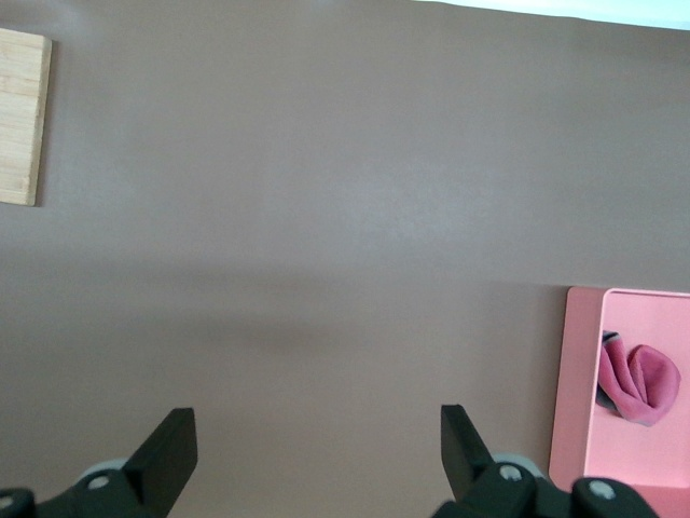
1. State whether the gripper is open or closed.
The gripper is open.
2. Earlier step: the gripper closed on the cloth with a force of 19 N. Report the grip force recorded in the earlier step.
19 N
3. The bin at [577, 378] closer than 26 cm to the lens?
No.
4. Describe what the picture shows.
A robot's two black gripper fingers reach over a plain grey-beige surface, with a pink bin holding a crumpled pink cloth on the right and part of a light wooden board at the upper left.
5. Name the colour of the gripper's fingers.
Black
